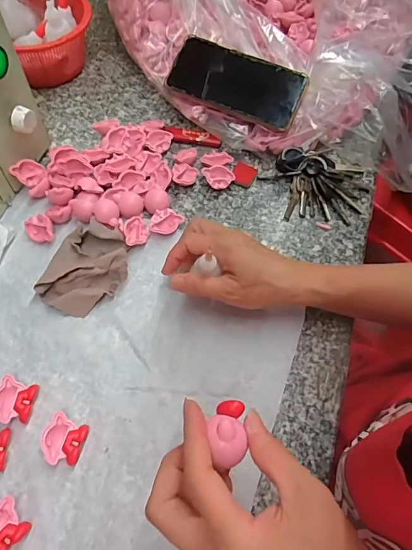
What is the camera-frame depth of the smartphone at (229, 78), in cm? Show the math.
Opposite edges: (174, 62), (300, 105)
Actual size across the line of sight ≈ 16.2 cm
Apparent size = √((300 - 174)² + (105 - 62)²) = 133 px
Focal length ≈ 410 px
Depth = focal length · actual size / apparent size = 410 · 16.2 / 133 = 49.9 cm
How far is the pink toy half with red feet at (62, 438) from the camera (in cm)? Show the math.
Opposite edges: (72, 422), (51, 465)
Actual size across the line of sight ≈ 4.0 cm
Apparent size = √((72 - 51)² + (465 - 422)²) = 48 px
Depth = focal length · actual size / apparent size = 410 · 4.0 / 48 = 34.2 cm
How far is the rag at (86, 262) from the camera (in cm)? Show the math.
Opposite edges: (115, 227), (61, 312)
Actual size across the line of sight ≈ 10.1 cm
Apparent size = √((115 - 61)² + (312 - 227)²) = 101 px
Depth = focal length · actual size / apparent size = 410 · 10.1 / 101 = 41.0 cm
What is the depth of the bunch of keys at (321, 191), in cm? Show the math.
Opposite edges: (277, 175), (363, 175)
Actual size across the line of sight ≈ 10.1 cm
Apparent size = 363 - 277 = 86 px
Depth = focal length · actual size / apparent size = 410 · 10.1 / 86 = 48.2 cm
